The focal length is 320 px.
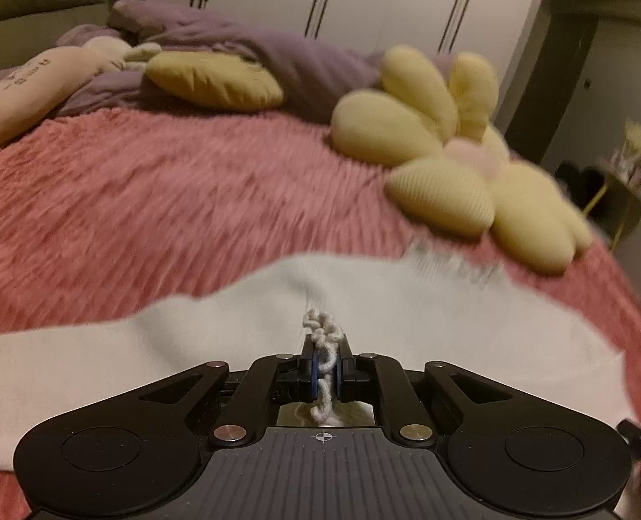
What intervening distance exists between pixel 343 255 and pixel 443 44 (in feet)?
6.406

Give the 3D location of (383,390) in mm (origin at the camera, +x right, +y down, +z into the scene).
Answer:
(17, 35, 79)

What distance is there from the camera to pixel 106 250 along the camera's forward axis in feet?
0.750

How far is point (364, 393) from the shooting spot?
98 millimetres

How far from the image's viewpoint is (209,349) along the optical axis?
7.28 inches

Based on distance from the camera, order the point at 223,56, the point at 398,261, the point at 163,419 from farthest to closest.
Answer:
the point at 223,56 > the point at 398,261 > the point at 163,419

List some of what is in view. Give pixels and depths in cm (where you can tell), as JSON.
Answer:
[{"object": "purple blanket", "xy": [279, 63], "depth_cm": 53.5}, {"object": "plain yellow pillow", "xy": [212, 80], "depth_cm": 47.1}, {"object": "pale plush toy", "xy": [39, 88]}, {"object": "twisted white cord", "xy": [324, 337]}, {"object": "pink bedspread", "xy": [174, 206], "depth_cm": 29.0}, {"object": "white knit sweater", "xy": [406, 324], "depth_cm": 23.6}]

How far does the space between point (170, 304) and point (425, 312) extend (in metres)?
0.197

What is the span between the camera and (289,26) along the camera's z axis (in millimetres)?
1550

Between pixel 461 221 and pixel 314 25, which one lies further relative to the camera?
pixel 314 25

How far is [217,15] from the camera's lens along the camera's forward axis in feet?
2.243

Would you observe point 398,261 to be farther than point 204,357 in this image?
Yes

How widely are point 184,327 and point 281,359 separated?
11.3cm

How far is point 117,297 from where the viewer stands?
0.202 m

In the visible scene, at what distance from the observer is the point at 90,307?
0.187m

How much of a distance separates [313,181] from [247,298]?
0.730 feet

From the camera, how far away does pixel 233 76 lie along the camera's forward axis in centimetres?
49.0

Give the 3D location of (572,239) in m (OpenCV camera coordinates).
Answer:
(0.410, -0.036, 0.394)
